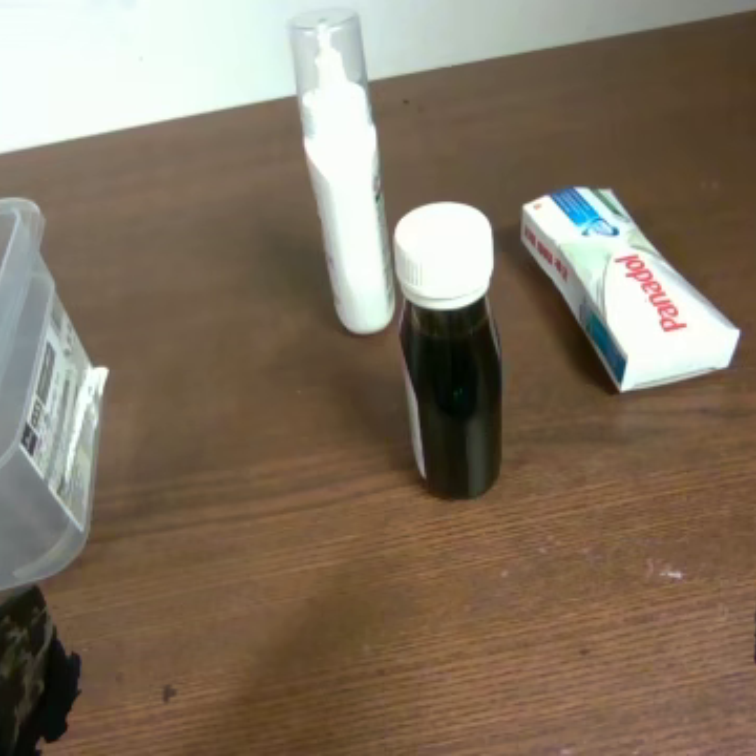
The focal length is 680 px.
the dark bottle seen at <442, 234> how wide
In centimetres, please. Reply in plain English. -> Probably around 3.1 cm.
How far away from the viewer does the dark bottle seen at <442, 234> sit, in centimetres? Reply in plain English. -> I'd say 20.6 cm.
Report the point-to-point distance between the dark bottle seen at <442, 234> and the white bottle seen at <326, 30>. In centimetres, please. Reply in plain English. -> approx 11.8 cm
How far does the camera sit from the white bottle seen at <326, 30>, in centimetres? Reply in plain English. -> About 26.7 cm from the camera.
